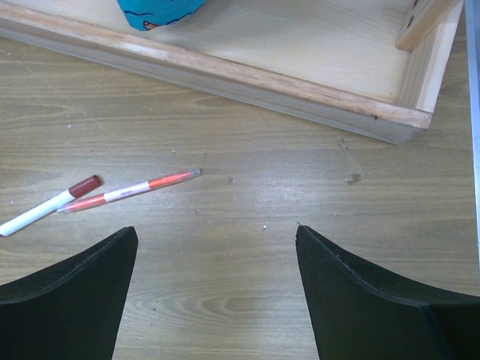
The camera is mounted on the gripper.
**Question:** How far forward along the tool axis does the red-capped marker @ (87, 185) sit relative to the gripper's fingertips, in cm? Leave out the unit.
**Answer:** 14

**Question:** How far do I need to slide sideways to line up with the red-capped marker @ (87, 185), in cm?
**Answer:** left 14

